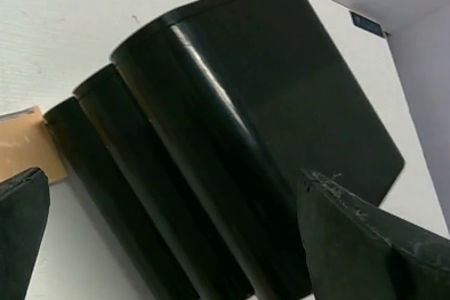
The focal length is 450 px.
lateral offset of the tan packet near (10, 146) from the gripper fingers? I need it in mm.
left by 136 mm
